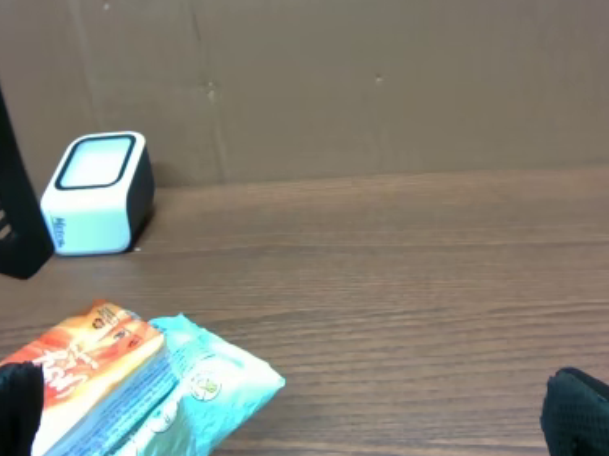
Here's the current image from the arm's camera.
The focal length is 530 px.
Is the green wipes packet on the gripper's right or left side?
left
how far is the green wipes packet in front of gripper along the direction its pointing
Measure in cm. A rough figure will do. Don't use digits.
eight centimetres
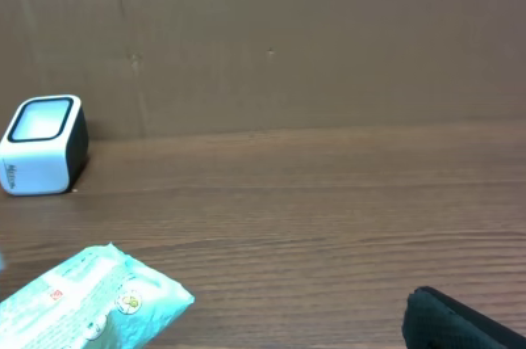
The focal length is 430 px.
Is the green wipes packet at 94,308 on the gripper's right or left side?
left
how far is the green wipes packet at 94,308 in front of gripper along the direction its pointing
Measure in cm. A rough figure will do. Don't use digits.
eight centimetres
